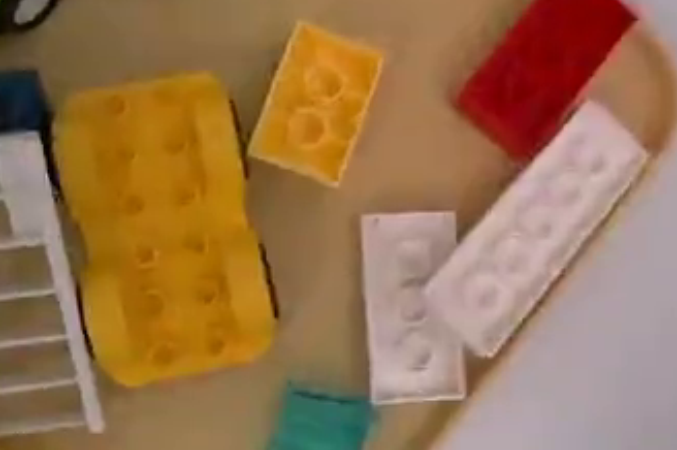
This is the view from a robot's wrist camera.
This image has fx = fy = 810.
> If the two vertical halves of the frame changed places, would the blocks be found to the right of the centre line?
no
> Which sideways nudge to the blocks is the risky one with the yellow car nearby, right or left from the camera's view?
left
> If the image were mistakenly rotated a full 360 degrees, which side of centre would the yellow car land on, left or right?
left
